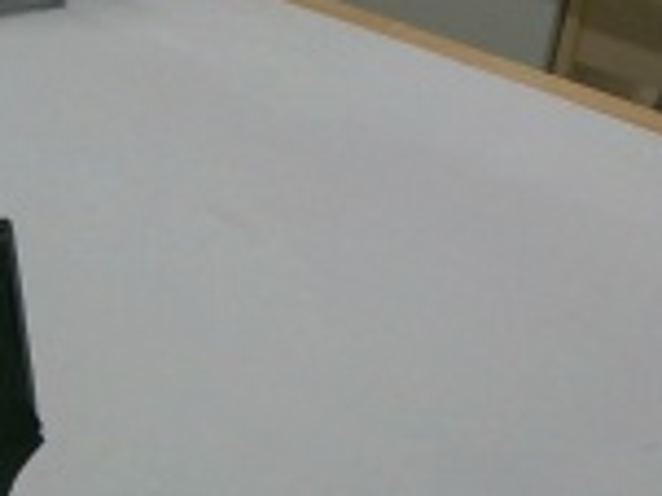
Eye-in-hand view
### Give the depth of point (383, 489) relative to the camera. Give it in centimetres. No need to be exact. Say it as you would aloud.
Twenty-two centimetres.

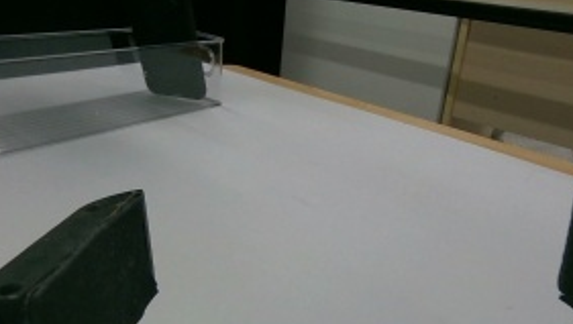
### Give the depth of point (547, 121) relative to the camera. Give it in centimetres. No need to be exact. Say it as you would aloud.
One hundred thirty-one centimetres.

